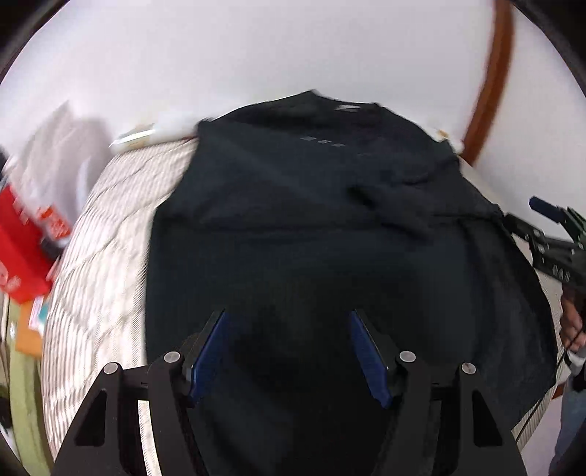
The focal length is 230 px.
the spot at (191,92) camera depth:
34.1cm
the spot at (409,326) camera depth:
16.8cm
the spot at (357,390) camera depth:
13.9cm
the spot at (366,347) camera depth:
8.6cm
the spot at (323,215) camera depth:
23.7cm
the spot at (166,341) camera depth:
14.9cm
the spot at (100,173) camera range:
29.4cm
